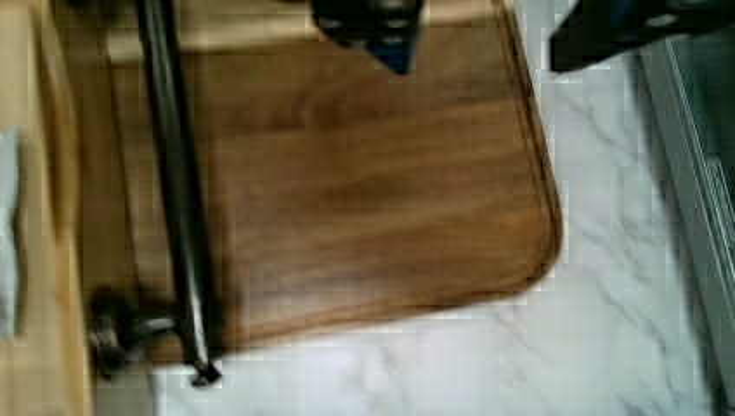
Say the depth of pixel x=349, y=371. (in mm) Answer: approx. 375 millimeters
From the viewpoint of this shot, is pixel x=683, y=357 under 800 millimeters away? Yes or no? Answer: yes
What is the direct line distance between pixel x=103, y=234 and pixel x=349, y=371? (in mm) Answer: approx. 183 millimeters
